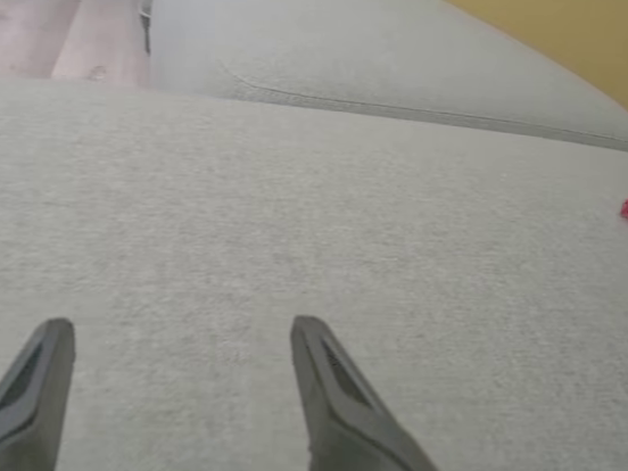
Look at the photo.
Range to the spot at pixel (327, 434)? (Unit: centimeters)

~8.4 cm

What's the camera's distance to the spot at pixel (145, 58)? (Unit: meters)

~1.670 m

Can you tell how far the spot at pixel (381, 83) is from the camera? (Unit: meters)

~0.633 m

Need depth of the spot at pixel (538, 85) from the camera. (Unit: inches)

~29.3 in

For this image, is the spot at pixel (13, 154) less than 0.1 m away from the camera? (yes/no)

no

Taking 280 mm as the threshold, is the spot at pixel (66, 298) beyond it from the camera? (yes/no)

no

